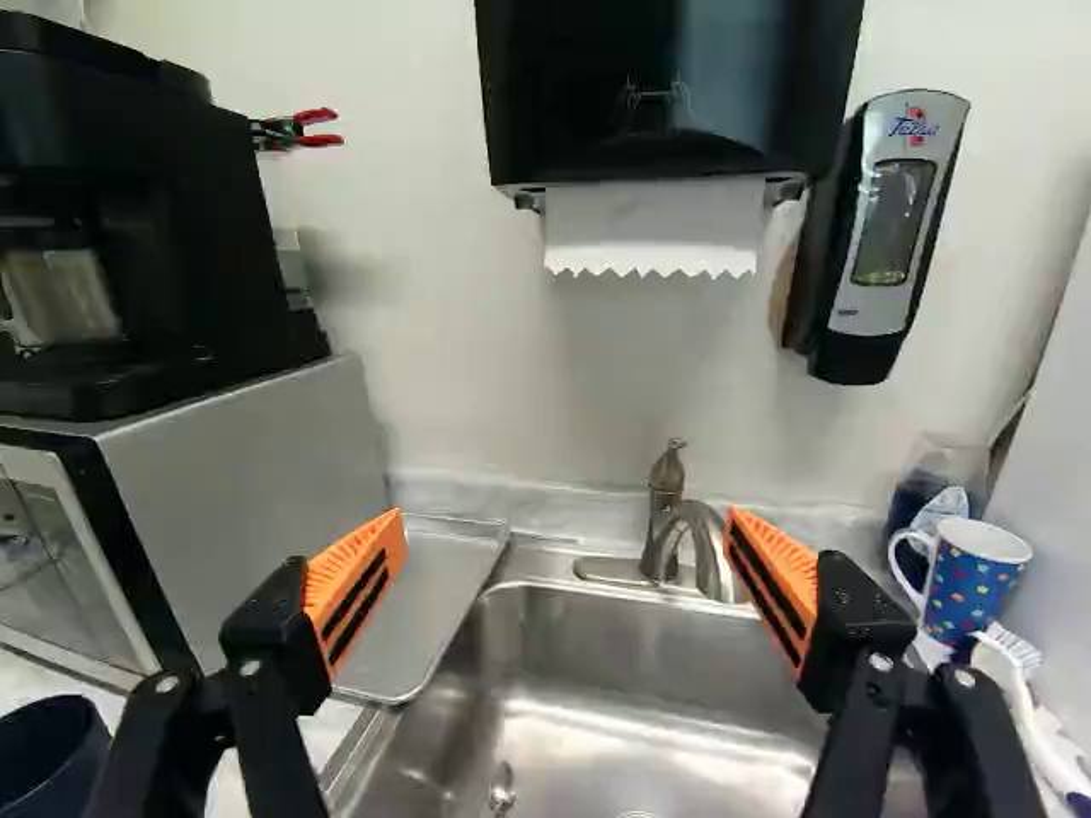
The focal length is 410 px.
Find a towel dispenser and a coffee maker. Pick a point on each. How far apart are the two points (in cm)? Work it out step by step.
Towel dispenser: at (600, 89), depth: about 32.2 cm
Coffee maker: at (145, 302), depth: about 43.2 cm
Difference in the image plane: about 50.1 cm
Depth difference = 43.2 - 32.2 = 11.0 cm
Straight-line distance = sqrt(difference in the image plane^2 + depth difference^2) = sqrt(50.1^2 + 11.0^2) = 51.3 cm
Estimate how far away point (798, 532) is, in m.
0.64
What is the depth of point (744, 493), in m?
0.66
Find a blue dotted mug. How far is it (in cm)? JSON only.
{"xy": [979, 561], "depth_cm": 44.6}
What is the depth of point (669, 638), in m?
0.59
